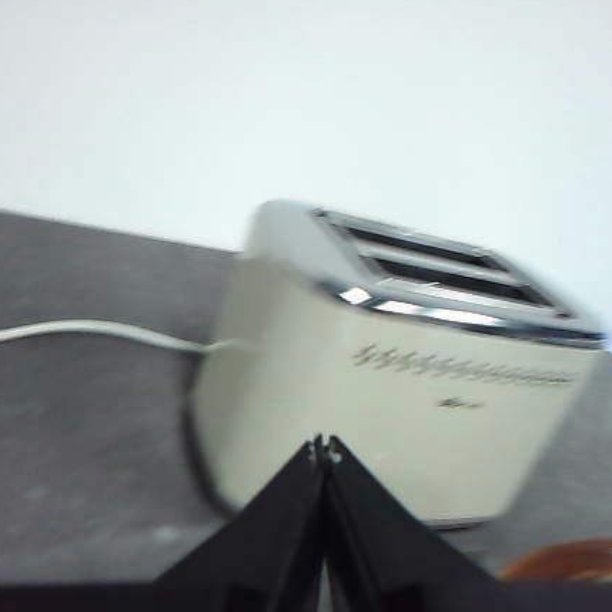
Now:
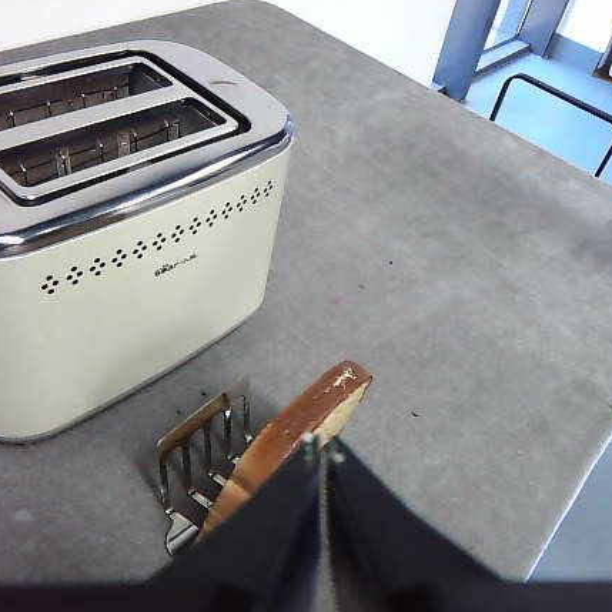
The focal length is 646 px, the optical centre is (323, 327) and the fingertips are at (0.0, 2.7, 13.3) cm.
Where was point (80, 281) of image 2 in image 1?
[383, 369]
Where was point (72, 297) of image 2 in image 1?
[370, 380]
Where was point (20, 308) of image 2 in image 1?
[328, 366]
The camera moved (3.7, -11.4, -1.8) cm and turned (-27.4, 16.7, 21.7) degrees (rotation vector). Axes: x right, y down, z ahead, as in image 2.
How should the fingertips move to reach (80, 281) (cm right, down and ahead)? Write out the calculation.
In image 1: (383, 369)
Lens distortion: small
Without the rotation = (383, 369) rotated by (27.4, -16.7, -21.7) degrees = (139, 57)
Shift in y = 57 − 281 = -224 px
Pixels from centre = 57 − 327 = -270 px
Depth = (focal length × move down − pixels from centre × move ahead) ÷ shift = (646 × (-11.4) − (-270) × (-1.8)) ÷ (-224) = (-7364.4 − 486) ÷ (-224) = -7850.4 ÷ (-224) = 35.0 cm
Right of the camera = (x − centre x) × depth ÷ focal length = (80 − 323) × 35.0 ÷ 646 = -13.2 cm
Down from the camera = (y − centre y) × depth ÷ focal length = (281 − 327) × 35.0 ÷ 646 = -2.5 cm
From the fingertips = (right, down, depth) − fingertips = (-13.2, -2.5, 35.0) − (0.0, 2.7, 13.3) = (-13.2, -5.2, 21.7) cm
Between the fingers? no
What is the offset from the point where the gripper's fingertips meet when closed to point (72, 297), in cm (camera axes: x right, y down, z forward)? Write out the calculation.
In image 1: (370, 380)
Lens distortion: small
Without the rotation = (370, 380) rotated by (27.4, -16.7, -21.7) degrees = (131, 75)
Shift in y = 75 − 297 = -222 px
Pixels from centre = 75 − 327 = -252 px
Depth = (focal length × move down − pixels from centre × move ahead) ÷ shift = (646 × (-11.4) − (-252) × (-1.8)) ÷ (-222) = (-7364.4 − 453.6) ÷ (-222) = -7818 ÷ (-222) = 35.2 cm
Right of the camera = (x − centre x) × depth ÷ focal length = (72 − 323) × 35.2 ÷ 646 = -13.7 cm
Down from the camera = (y − centre y) × depth ÷ focal length = (297 − 327) × 35.2 ÷ 646 = -1.6 cm
From the fingertips = (right, down, depth) − fingertips = (-13.7, -1.6, 35.2) − (0.0, 2.7, 13.3) = (-13.7, -4.3, 21.9) cm
Between the fingers? no
